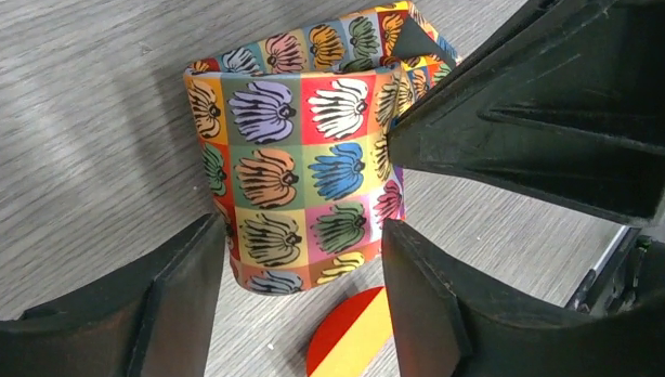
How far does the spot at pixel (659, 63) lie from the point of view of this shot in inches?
I'd estimate 4.7 inches.
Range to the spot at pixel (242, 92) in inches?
Approximately 5.1 inches.
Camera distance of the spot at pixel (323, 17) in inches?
The camera is 7.8 inches from the spot at pixel (323, 17).
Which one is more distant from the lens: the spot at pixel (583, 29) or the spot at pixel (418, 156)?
That would be the spot at pixel (418, 156).
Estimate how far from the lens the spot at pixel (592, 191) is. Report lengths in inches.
Estimated at 5.5 inches.
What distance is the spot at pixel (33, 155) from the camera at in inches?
I'd say 5.4 inches.
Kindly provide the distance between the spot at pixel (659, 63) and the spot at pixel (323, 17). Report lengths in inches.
About 4.9 inches, straight-line.
